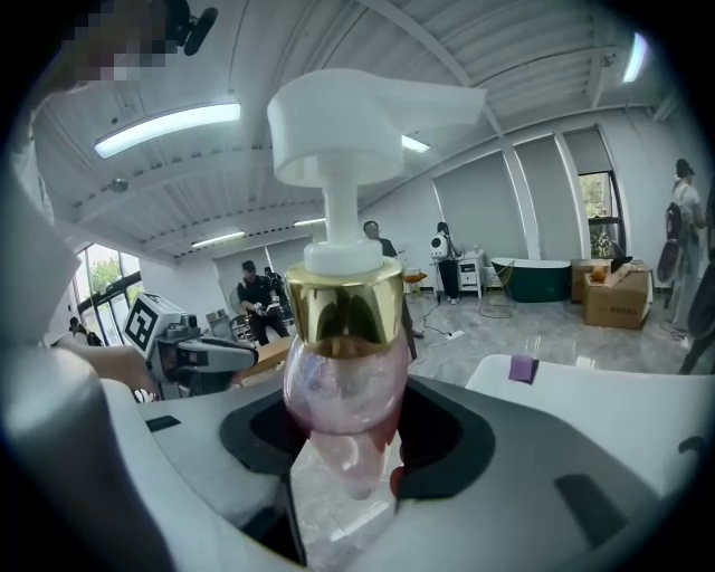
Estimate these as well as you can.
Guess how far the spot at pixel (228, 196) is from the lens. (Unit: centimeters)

222.4 centimeters

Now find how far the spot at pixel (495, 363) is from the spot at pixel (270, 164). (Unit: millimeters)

2893 millimeters

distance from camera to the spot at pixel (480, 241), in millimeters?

3000 millimeters

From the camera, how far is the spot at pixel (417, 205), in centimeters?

376.6 centimeters

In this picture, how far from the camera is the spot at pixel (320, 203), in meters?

4.024 meters

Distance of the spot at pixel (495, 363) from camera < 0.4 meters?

No

